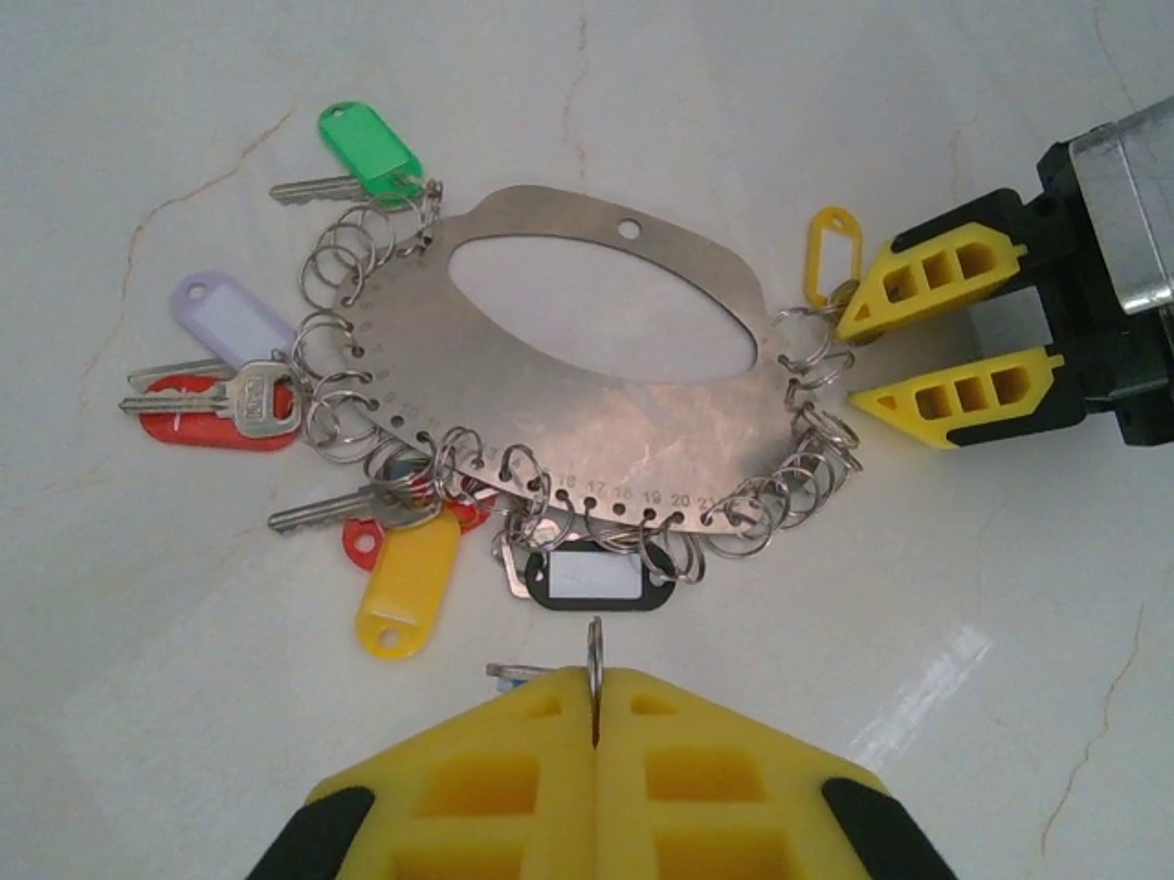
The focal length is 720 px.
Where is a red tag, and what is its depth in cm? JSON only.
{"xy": [193, 429], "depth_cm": 21.8}
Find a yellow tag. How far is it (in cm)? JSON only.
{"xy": [413, 567], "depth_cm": 21.5}
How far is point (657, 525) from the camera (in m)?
0.232
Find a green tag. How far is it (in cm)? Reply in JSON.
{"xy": [360, 138], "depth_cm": 25.7}
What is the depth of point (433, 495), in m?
0.222
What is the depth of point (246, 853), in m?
0.192
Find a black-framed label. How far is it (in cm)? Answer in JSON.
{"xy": [580, 576], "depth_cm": 22.4}
